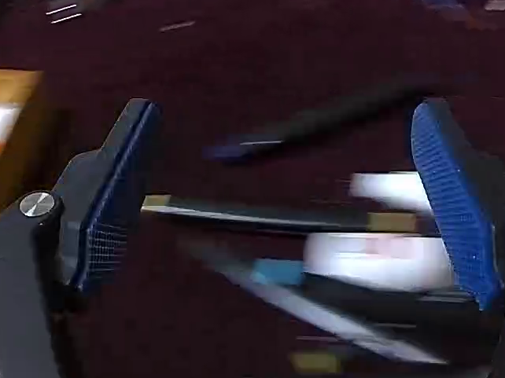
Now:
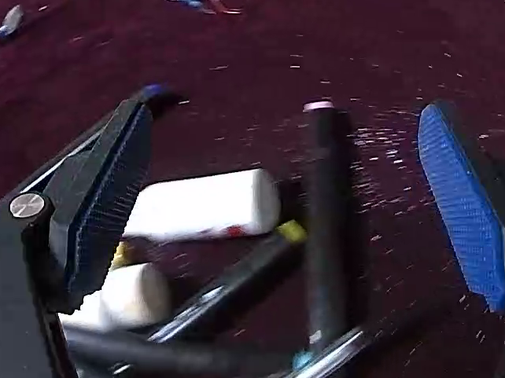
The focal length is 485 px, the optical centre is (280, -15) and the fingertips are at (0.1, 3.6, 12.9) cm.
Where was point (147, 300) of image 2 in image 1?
[445, 272]
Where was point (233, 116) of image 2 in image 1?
[486, 123]
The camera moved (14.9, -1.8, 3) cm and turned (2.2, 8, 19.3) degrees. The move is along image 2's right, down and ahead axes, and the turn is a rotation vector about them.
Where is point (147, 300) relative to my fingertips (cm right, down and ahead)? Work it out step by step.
Match in image 1: (445, 272)
Lens distortion: too large to triangulate
Depth ≈ 16.9 cm
Right of the camera ≈ -5.7 cm
Down from the camera ≈ 13.4 cm
From the fingertips = (right, down, depth) − fingertips = (-5.7, 13.4, 16.9) − (0.1, 3.6, 12.9) = (-5.8, 9.8, 4.0) cm
If I closed now, would that point be between the fingertips? no
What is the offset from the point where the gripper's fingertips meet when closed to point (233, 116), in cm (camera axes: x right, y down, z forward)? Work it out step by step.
Match in image 1: (486, 123)
Lens distortion: too large to triangulate
Depth ≈ 27.2 cm
Right of the camera ≈ -2.8 cm
Down from the camera ≈ 7.6 cm
From the fingertips = (right, down, depth) − fingertips = (-2.8, 7.6, 27.2) − (0.1, 3.6, 12.9) = (-2.9, 4.0, 14.3) cm
If I closed now, would that point be between the fingertips? no
